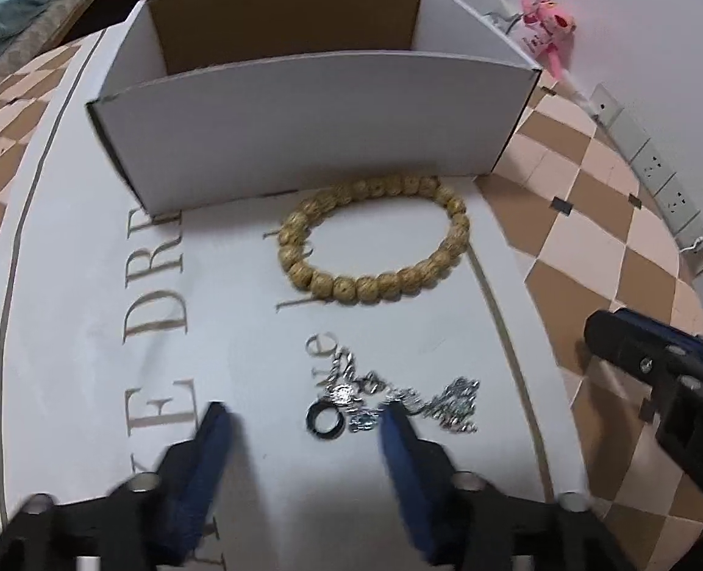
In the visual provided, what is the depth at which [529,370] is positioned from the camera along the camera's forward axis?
0.141 m

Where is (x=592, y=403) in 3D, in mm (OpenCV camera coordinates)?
(110, 50, 136)

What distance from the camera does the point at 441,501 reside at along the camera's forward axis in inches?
2.81

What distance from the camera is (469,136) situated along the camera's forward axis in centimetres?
16.1

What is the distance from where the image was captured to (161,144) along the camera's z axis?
0.401ft

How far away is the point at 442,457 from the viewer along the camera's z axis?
0.087 meters

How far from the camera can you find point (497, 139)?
16.6 cm

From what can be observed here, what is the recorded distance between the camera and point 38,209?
0.505ft

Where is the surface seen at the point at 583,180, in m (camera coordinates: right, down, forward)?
(0.154, -0.071, 0.204)

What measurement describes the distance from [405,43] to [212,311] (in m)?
0.220

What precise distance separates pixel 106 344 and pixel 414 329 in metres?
0.124

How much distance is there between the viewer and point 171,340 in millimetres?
130

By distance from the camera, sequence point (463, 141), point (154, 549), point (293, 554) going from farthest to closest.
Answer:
point (463, 141), point (293, 554), point (154, 549)

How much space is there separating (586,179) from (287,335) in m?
0.214

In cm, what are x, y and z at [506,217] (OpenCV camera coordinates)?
(8.0, -3.5, 17.8)

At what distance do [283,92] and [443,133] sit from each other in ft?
0.246

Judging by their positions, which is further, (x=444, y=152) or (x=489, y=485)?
(x=444, y=152)

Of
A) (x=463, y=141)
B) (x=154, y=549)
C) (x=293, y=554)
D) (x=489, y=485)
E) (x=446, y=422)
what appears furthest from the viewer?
(x=463, y=141)

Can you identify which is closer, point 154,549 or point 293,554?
point 154,549

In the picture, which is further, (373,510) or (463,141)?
(463,141)

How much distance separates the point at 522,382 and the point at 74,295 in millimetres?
197

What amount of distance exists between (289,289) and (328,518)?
0.087 meters

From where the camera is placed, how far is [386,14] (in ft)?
0.651
